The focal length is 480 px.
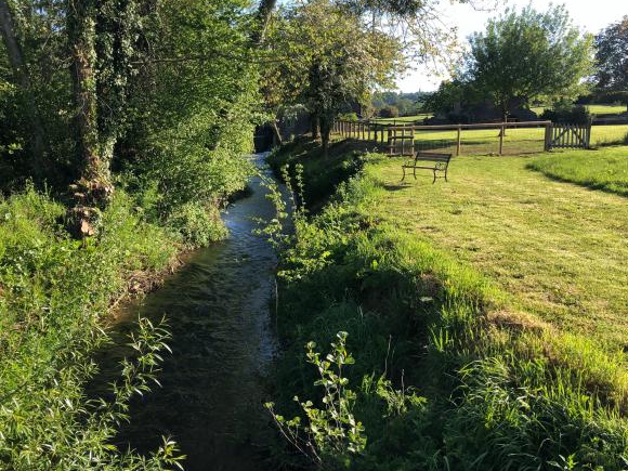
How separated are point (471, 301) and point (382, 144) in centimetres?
1753

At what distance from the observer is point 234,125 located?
15.0 meters

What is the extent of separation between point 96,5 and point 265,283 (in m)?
7.46

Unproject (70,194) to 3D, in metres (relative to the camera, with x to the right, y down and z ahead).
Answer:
(-5.66, -0.96, 10.99)

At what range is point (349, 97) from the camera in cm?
2487

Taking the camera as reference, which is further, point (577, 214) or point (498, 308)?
point (577, 214)

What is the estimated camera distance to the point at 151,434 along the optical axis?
5535 mm

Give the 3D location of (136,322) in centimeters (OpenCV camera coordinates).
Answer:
(-318, 156, 852)

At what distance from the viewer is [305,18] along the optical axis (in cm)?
1556

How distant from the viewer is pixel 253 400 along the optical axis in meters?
6.36

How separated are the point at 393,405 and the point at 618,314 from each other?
104 inches

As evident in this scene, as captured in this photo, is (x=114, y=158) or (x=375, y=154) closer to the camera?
(x=114, y=158)

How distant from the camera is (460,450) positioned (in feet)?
11.8

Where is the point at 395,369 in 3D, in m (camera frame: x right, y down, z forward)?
(0.90, 1.49, 5.39)

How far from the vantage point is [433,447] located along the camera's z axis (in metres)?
3.83

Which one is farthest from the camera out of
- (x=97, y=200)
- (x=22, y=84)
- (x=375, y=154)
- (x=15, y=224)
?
(x=375, y=154)

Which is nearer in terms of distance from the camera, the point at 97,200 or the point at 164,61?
the point at 97,200

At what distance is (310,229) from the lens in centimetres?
912

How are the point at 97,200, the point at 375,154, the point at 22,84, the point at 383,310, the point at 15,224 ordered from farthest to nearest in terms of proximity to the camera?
the point at 375,154 > the point at 22,84 > the point at 97,200 > the point at 15,224 > the point at 383,310

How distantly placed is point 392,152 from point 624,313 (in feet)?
56.2

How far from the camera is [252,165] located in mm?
16769

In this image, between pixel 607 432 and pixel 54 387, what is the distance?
4186 mm

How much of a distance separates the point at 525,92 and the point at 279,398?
33.6 m
